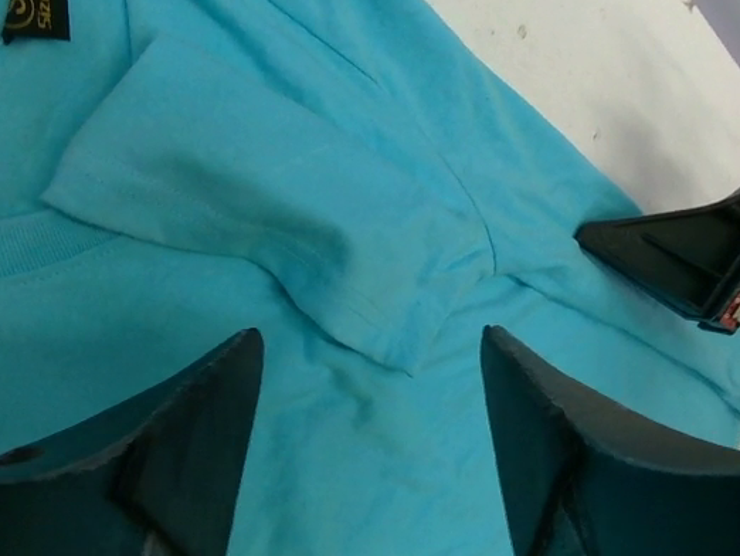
Question: Estimate how much forward motion is left before the fingertips draw level with the black size tag. Give it in mm. Tell me briefly.
Answer: Close to 83 mm.

Question: The gripper needs to line up with the black size tag; what side-to-side move does that take? Give it in mm. Tell me briefly.
Answer: From here, 100 mm left.

Question: In this image, how far are the gripper's fingertips from the teal cloth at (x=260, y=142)? Give it in mm. Answer in a sentence.
Answer: I'd put it at 90 mm.

